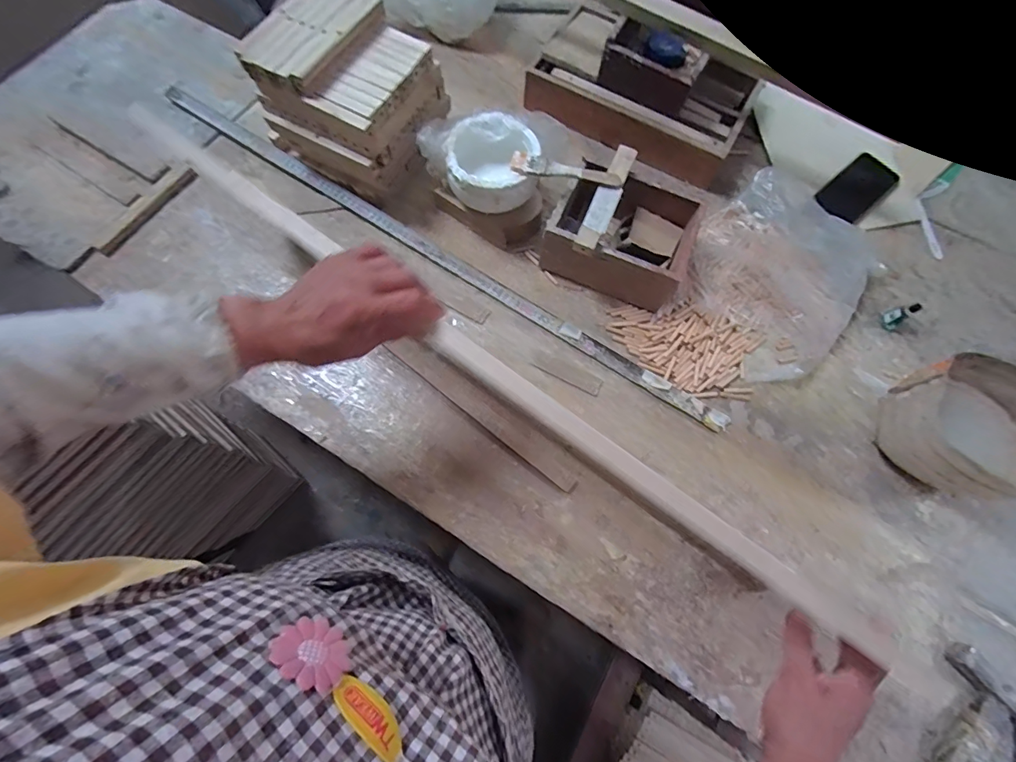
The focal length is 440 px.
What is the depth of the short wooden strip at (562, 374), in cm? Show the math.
Edges: (532, 357), (600, 389)
Actual size parallel to the image plane: about 10.2 cm
Apparent size = sqrt((600 - 532)^2 + (389 - 357)^2) = 75 px
Depth = focal length * actual size / apparent size = 440 * 10.2 / 75 = 59.8 cm
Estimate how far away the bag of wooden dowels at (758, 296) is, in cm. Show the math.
Edges: (843, 220), (675, 387)
Actual size parallel to the image plane: about 33.4 cm
Apparent size = sqrt((843 - 675)^2 + (387 - 220)^2) = 237 px
Depth = focal length * actual size / apparent size = 440 * 33.4 / 237 = 62.0 cm
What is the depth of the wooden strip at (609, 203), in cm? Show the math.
Edges: (630, 147), (585, 248)
Actual size parallel to the image plane: about 14.3 cm
Apparent size = sqrt((630 - 585)^2 + (248 - 147)^2) = 111 px
Depth = focal length * actual size / apparent size = 440 * 14.3 / 111 = 56.7 cm
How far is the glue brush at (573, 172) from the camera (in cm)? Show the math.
Edges: (510, 161), (622, 185)
Actual size parallel to the image plane: about 14.6 cm
Apparent size = sqrt((622 - 510)^2 + (185 - 161)^2) = 115 px
Depth = focal length * actual size / apparent size = 440 * 14.6 / 115 = 55.9 cm
